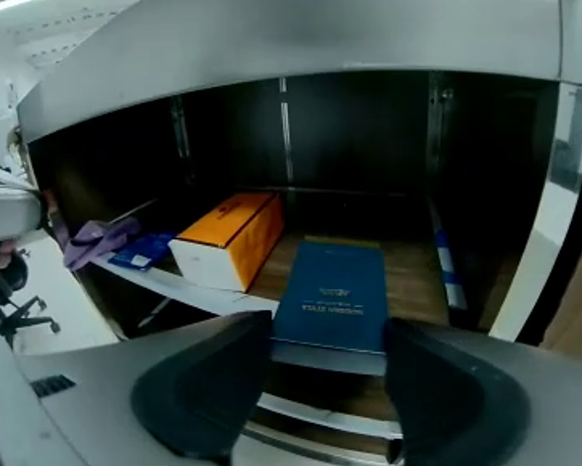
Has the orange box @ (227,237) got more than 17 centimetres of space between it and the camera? yes
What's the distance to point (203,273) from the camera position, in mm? 307 millimetres
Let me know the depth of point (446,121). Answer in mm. 401 millimetres
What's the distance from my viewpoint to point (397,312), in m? 0.248 metres
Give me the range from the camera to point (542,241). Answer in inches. 3.9 inches
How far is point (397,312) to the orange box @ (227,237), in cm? 21.1 centimetres
